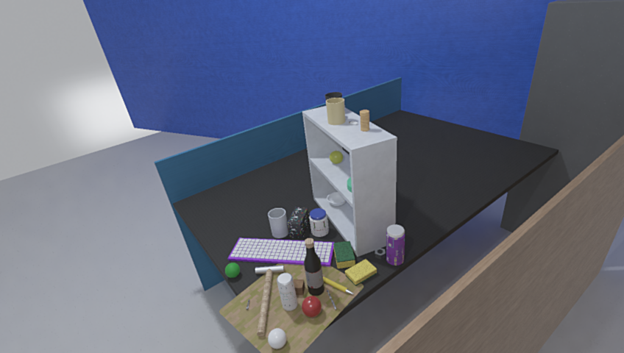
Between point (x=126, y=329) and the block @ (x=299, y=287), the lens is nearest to the block @ (x=299, y=287).
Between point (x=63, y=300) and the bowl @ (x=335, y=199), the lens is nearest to the bowl @ (x=335, y=199).
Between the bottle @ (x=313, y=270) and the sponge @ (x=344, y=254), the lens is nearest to the bottle.
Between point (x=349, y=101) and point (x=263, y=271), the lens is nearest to point (x=263, y=271).
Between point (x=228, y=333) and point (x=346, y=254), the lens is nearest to point (x=346, y=254).
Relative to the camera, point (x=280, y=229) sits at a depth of 1.47 metres.
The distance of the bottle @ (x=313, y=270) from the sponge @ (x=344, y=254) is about 0.21 metres.
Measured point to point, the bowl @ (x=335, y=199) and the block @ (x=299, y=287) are 0.58 metres apart.
